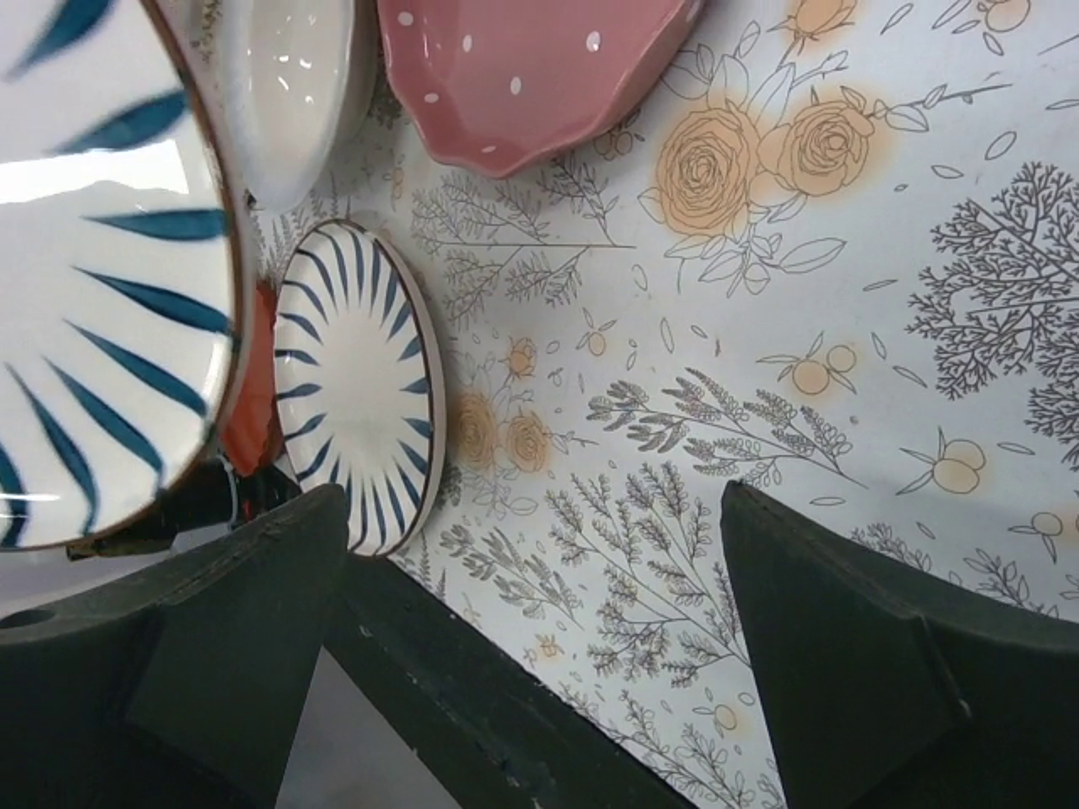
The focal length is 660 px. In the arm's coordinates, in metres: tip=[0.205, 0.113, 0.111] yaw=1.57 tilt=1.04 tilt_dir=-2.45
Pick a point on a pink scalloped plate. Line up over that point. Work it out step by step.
Pink scalloped plate: pixel (503, 83)
Going straight down, the gripper lands at: (765, 441)
Error right in the picture ~ -0.119 m
Error up in the picture ~ 0.137 m
Picture right, in the arm's axes = (cos(yaw), sin(yaw)) = (cos(1.57), sin(1.57)) = (0.001, 1.000)
Picture up, in the arm's axes = (-sin(yaw), cos(yaw)) = (-1.000, 0.001)
Move = error right * picture right + error up * picture up = -0.119 * (0.001, 1.000) + 0.137 * (-1.000, 0.001) = (-0.137, -0.119) m
New position = tip + move = (0.205, 0.113) + (-0.137, -0.119) = (0.068, -0.006) m
Length of the move = sqrt((-0.137)**2 + (-0.119)**2) = 0.181 m
Lined up before the move (within 0.02 m)? 0.181 >= 0.02, so no
